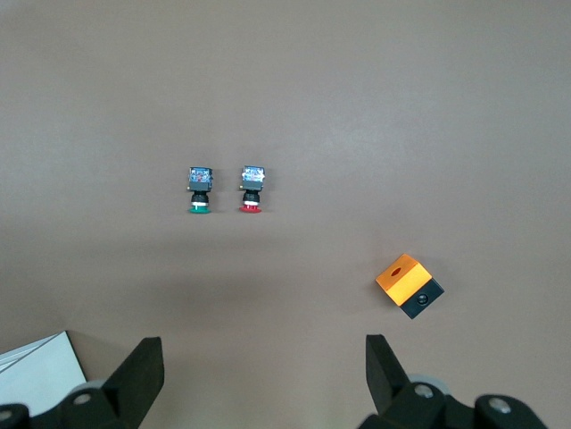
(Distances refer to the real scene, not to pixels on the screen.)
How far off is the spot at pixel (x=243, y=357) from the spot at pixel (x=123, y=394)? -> about 578 millimetres
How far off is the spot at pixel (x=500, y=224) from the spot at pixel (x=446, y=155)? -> about 161 millimetres
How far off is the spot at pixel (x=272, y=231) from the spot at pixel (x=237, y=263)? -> about 86 millimetres
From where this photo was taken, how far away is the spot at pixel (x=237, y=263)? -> about 633 millimetres
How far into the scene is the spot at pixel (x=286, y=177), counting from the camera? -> about 615 millimetres
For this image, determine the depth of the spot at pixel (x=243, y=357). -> about 653 millimetres
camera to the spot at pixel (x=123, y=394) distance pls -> about 116 millimetres
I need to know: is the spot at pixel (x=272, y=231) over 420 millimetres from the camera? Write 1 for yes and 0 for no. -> 1
